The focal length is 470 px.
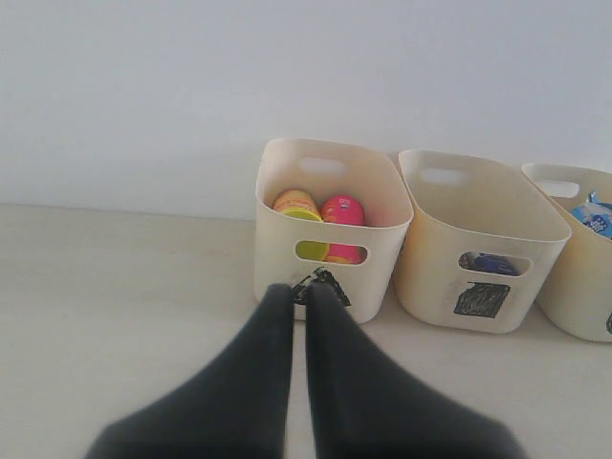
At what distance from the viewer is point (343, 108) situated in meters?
0.667

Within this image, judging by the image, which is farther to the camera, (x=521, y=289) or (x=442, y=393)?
(x=521, y=289)

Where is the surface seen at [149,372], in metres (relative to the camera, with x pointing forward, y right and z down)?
(0.463, -0.151, 0.160)

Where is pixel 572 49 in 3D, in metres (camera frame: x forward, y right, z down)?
(0.639, 0.360, -0.214)

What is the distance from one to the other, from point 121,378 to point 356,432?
18.05 inches

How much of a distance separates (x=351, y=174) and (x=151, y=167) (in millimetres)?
295

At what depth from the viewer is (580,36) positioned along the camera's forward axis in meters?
0.631

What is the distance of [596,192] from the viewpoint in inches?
28.47

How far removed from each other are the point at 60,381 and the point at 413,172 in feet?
1.734

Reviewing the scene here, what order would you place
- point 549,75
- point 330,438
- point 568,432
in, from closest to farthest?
point 330,438, point 568,432, point 549,75

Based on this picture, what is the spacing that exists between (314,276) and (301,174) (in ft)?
0.774

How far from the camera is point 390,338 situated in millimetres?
548

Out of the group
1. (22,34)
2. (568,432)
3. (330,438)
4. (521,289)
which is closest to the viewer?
(330,438)

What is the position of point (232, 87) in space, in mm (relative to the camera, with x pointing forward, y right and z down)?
(639, -96, -164)

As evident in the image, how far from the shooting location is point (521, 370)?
0.532 m

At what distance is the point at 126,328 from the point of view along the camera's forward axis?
20.08 inches

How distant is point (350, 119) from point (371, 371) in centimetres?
62.4

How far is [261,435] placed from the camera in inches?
2.12

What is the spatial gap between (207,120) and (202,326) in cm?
28.9

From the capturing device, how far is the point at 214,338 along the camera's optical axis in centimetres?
51.2

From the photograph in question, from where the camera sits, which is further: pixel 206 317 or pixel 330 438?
pixel 206 317

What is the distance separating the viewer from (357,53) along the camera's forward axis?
0.626 metres
